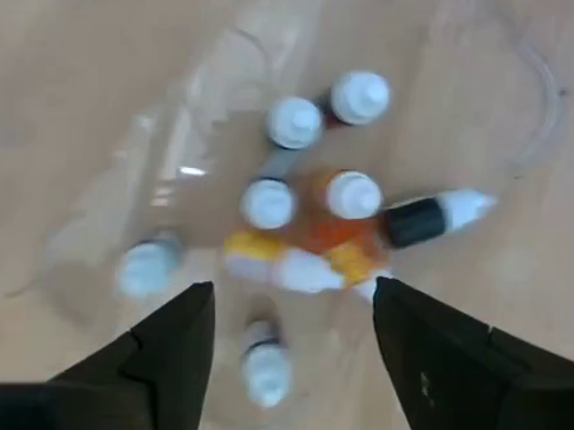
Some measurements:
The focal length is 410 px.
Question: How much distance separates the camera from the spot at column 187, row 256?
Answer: 18.0 cm.

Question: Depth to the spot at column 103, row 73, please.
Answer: 16.3 cm.

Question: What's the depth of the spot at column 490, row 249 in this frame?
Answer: 19.9 cm.

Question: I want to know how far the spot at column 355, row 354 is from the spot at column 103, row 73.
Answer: 16.9 cm.

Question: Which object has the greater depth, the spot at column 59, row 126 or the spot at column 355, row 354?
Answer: The spot at column 355, row 354.

